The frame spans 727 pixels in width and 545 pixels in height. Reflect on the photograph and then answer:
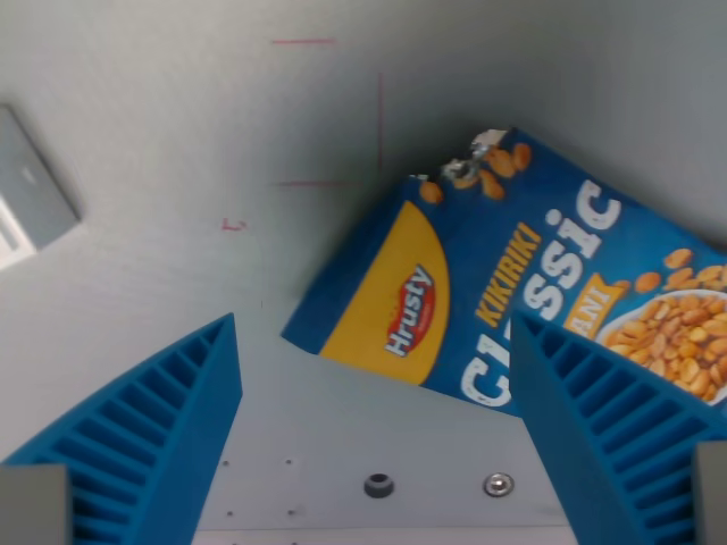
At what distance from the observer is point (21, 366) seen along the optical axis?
1.218ft

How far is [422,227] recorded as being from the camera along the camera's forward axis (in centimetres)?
31.1

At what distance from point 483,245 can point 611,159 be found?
81 mm

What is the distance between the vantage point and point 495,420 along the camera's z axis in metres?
0.388

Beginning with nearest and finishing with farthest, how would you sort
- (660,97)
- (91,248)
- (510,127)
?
1. (510,127)
2. (660,97)
3. (91,248)

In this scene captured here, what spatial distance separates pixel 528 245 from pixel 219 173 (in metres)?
0.150

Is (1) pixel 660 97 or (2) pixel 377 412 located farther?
(2) pixel 377 412

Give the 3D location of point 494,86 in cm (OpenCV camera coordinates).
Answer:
(5.9, -8.9, 31.9)

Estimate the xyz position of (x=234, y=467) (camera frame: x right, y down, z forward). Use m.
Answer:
(-0.077, 0.109, 0.398)

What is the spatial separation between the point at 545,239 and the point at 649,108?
3.27 inches

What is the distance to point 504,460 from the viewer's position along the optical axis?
15.71 inches

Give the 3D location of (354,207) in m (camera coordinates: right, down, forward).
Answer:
(-0.006, -0.036, 0.340)

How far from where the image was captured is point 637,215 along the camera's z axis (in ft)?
0.980

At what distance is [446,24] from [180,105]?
0.417 feet

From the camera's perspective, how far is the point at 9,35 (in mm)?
306

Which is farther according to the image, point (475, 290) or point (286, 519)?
point (286, 519)

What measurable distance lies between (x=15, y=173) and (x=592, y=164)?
0.267m

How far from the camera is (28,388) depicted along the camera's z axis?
1.236 feet

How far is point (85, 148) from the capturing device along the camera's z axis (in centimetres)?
32.7

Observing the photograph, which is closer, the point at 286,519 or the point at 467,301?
the point at 467,301

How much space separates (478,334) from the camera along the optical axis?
1.084 feet

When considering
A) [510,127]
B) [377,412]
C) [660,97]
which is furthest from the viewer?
[377,412]

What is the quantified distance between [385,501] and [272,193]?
19.7 cm
